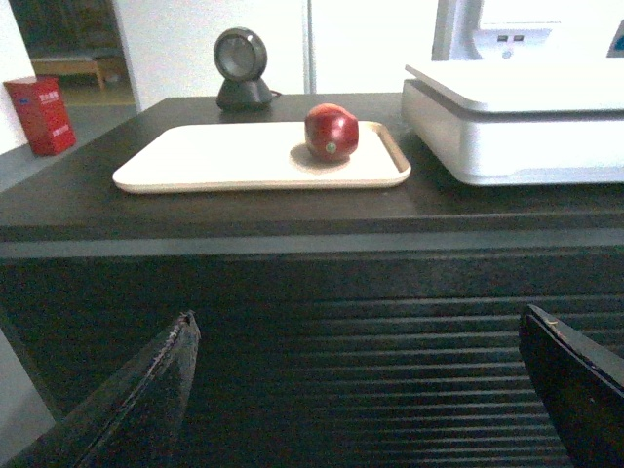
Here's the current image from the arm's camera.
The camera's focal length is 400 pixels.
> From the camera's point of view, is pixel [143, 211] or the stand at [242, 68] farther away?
The stand at [242, 68].
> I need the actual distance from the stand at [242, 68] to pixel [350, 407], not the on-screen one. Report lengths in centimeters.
Roughly 57 cm.
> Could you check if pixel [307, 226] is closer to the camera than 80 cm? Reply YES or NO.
YES.
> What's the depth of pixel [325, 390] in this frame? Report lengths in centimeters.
Roughly 41 cm.
